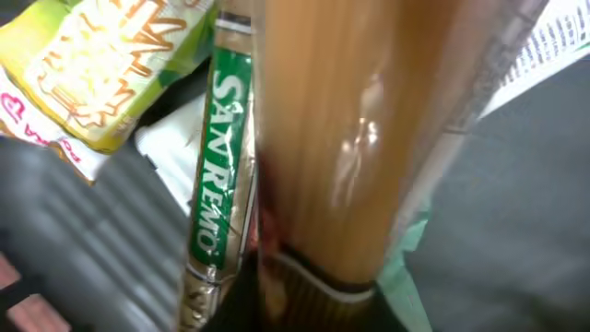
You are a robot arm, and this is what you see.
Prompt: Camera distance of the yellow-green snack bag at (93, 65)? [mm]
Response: ~82 millimeters

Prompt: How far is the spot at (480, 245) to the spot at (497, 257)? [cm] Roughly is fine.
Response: ~1 centimeter

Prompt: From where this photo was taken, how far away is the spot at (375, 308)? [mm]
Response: ~60 millimeters

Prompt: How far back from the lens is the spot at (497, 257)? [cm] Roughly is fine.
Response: ~13 centimeters

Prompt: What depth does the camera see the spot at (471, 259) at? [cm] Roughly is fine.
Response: ~13 centimeters

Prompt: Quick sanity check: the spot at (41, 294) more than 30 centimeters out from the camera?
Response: no

